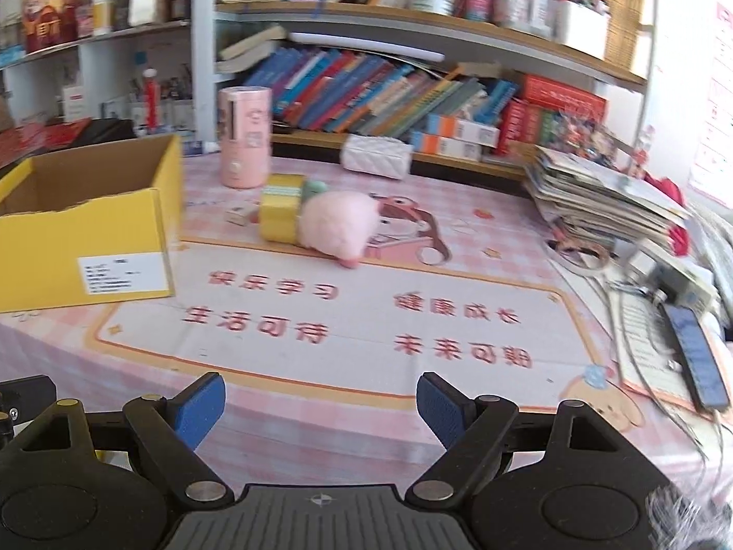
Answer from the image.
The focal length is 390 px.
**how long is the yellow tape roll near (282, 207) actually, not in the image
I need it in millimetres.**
about 78 millimetres

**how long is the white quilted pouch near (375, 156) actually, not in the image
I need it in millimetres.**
about 127 millimetres

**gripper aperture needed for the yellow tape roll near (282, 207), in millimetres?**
about 44 millimetres

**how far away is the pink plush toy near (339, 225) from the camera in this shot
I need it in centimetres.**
about 39.7 centimetres

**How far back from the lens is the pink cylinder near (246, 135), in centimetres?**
about 55.2 centimetres

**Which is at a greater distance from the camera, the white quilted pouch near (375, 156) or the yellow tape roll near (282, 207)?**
the white quilted pouch

